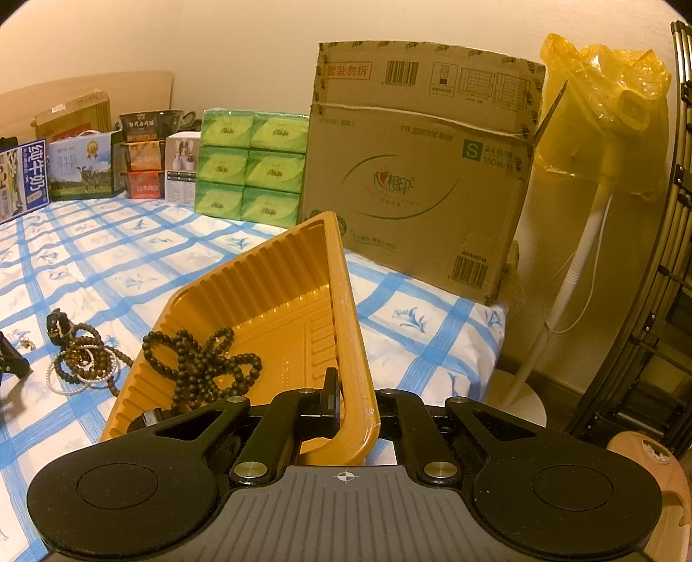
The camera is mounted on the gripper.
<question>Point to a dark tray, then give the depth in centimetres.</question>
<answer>no dark tray in view</answer>
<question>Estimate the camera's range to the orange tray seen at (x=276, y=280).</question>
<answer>33.5 cm</answer>
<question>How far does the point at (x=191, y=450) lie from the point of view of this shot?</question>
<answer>5.8 cm</answer>
